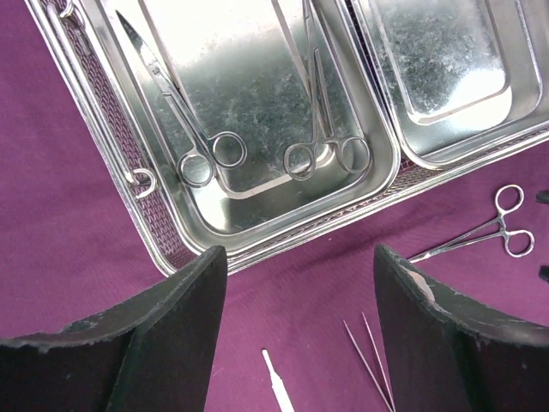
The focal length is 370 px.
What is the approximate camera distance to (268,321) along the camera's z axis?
30.7 cm

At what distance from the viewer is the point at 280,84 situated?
0.934 feet

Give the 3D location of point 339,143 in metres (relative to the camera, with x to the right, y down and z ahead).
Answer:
(0.051, -0.049, 0.289)

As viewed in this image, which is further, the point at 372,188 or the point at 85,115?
the point at 372,188

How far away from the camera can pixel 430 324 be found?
79 mm

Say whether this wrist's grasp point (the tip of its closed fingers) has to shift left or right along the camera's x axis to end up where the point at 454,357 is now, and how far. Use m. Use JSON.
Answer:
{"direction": "right", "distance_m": 0.024}

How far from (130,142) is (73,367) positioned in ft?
0.66

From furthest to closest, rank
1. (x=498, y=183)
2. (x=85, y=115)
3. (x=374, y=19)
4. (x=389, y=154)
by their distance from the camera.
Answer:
(x=498, y=183) > (x=374, y=19) > (x=389, y=154) > (x=85, y=115)

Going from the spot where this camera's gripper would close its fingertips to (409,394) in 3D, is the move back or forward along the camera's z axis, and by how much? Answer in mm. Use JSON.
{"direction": "back", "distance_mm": 54}

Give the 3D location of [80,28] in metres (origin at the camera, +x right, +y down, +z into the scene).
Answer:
(-0.114, -0.105, 0.228)

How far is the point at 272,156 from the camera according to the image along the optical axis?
0.29 metres

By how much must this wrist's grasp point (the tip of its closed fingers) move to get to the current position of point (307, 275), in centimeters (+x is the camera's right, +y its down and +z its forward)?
(1.8, 3.8, 15.6)

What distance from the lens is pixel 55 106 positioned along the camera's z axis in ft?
0.94

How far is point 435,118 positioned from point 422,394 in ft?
0.84

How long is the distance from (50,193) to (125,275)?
83 millimetres

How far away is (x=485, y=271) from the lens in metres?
0.31

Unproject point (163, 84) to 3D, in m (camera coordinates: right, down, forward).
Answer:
(-0.082, -0.090, 0.282)

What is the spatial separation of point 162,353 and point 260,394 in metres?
0.26

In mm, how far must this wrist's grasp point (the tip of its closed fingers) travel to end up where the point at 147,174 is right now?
125

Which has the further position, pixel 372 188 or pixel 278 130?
pixel 278 130

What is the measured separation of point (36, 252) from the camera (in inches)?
11.56

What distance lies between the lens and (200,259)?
0.13 meters

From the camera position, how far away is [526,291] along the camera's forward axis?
31.7cm

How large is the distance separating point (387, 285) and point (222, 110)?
20.7 centimetres

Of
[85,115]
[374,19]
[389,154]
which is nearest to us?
[85,115]

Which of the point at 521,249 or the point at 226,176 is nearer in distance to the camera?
the point at 226,176

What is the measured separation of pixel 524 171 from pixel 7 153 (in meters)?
0.41
